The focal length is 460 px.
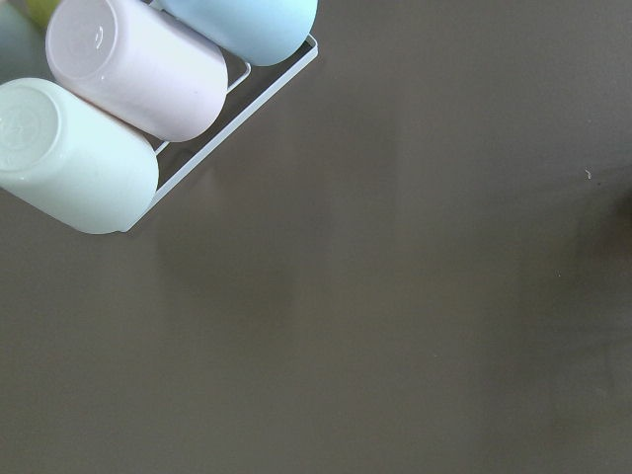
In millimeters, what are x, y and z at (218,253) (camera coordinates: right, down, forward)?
(-81, 11, 383)

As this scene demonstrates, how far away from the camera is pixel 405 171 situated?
384 mm

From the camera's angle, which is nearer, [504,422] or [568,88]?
[504,422]

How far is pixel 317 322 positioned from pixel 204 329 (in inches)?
3.62

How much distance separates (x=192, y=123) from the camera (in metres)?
0.298

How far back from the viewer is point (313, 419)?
0.360 m

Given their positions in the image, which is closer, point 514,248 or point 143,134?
point 143,134

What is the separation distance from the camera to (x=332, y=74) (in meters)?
0.399

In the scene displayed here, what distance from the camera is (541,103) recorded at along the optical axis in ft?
1.267

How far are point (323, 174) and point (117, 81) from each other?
183 millimetres

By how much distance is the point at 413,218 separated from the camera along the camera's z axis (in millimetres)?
378

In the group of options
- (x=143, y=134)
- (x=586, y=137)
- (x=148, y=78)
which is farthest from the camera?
(x=586, y=137)

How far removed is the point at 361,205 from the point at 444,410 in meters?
0.174

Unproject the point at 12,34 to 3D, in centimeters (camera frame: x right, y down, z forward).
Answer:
(-19.1, -12.9, 28.7)

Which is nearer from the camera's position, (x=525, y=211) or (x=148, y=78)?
(x=148, y=78)

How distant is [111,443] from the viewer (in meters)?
0.365

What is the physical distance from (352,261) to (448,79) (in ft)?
0.580

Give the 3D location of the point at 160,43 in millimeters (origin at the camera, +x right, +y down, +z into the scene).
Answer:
(-86, -108, 254)

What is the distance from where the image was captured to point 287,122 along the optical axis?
1.296ft

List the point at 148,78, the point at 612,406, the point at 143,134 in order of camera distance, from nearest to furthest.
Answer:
the point at 148,78, the point at 143,134, the point at 612,406

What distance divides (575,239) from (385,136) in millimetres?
174

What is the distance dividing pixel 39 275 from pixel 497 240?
1.252 feet

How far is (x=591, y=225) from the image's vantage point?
0.371 meters
